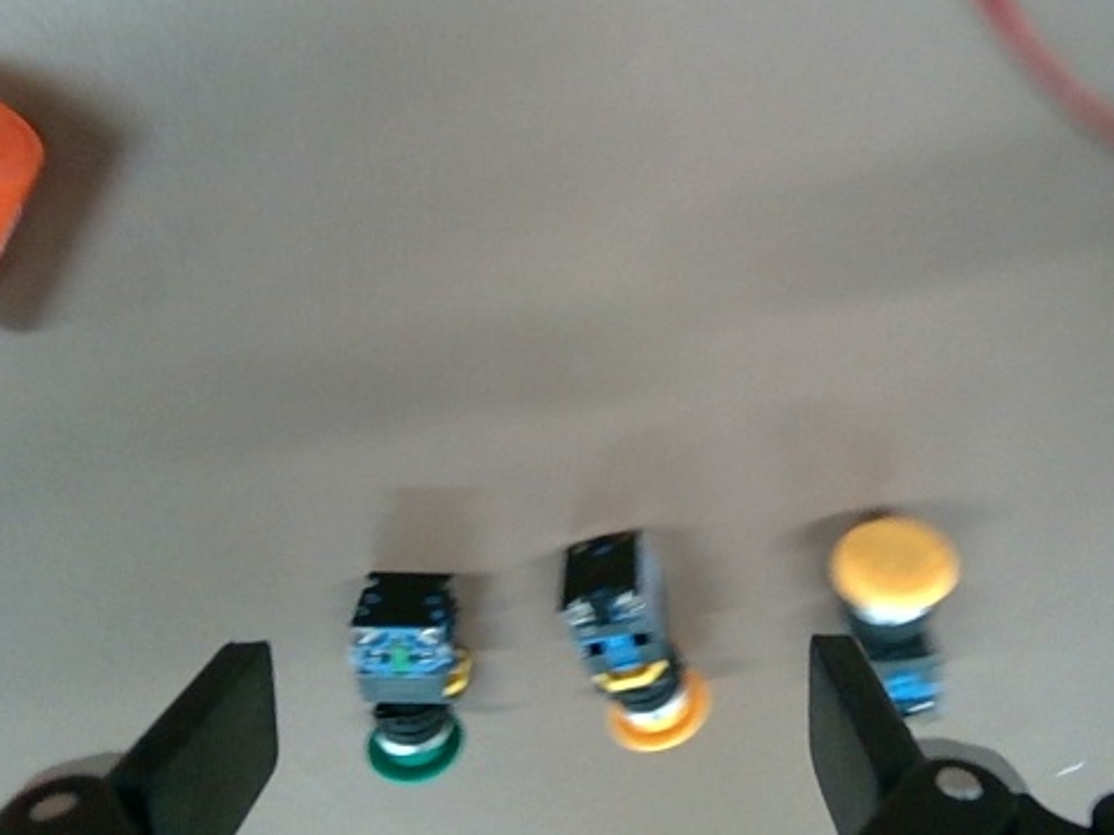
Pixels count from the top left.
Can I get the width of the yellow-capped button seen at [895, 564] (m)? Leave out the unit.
0.040
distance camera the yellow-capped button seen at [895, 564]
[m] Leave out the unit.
0.308
